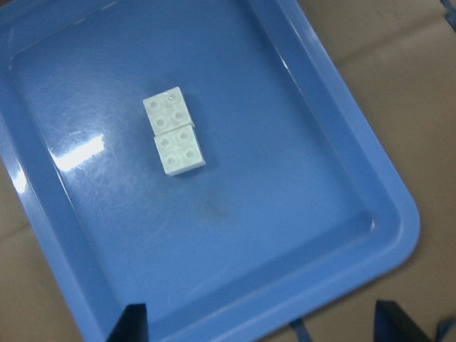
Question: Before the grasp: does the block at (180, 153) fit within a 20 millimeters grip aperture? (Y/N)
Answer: N.

